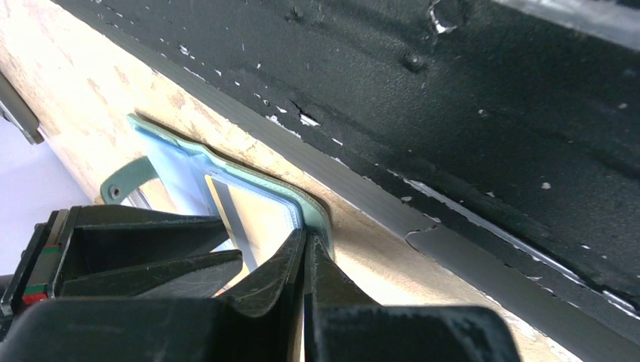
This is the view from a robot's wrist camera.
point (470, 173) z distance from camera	78 millimetres
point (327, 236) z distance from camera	141 millimetres
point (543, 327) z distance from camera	101 millimetres
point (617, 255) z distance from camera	68 millimetres
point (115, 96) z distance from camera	218 millimetres
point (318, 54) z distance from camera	86 millimetres
